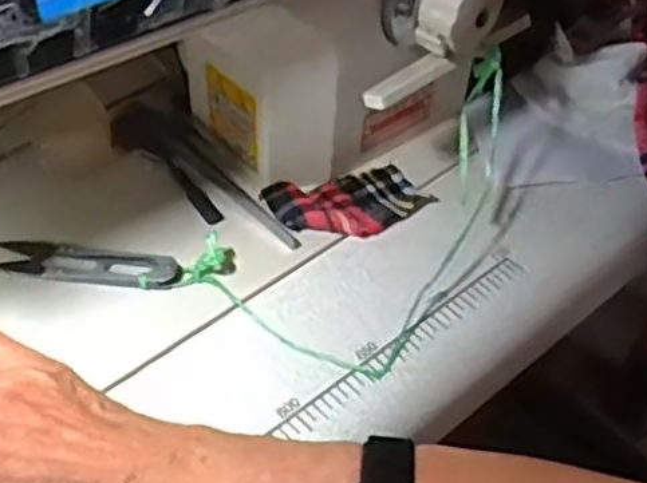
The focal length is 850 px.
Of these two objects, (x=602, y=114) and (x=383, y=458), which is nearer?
(x=383, y=458)

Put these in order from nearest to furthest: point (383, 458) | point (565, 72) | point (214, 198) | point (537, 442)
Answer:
point (383, 458)
point (214, 198)
point (565, 72)
point (537, 442)

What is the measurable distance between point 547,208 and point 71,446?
28.7 cm

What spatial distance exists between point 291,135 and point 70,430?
0.203m

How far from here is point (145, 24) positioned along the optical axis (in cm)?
33.2

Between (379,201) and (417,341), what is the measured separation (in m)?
0.093

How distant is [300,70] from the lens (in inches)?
16.83

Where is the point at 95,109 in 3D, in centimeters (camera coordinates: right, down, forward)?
(-13.4, -7.8, 50.1)

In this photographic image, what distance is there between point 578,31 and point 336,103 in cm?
22.7

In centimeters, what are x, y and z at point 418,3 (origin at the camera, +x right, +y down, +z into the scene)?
(4.6, -11.6, 42.4)

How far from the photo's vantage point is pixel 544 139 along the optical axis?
0.504 metres

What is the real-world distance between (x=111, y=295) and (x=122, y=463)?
0.122 meters

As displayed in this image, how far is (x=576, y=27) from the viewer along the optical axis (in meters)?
0.591

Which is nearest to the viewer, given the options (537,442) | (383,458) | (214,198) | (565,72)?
(383,458)

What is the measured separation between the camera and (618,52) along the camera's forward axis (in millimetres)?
515

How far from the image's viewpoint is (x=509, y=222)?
46.9cm

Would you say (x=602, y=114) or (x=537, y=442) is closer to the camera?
(x=602, y=114)

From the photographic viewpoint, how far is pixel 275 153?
46.5 centimetres

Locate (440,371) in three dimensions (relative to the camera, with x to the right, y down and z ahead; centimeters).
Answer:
(5.6, 6.3, 41.0)

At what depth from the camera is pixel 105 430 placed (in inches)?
13.07

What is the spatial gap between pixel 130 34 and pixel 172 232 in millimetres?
165

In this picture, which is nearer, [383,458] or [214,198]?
[383,458]

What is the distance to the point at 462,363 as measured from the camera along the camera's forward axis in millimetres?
418
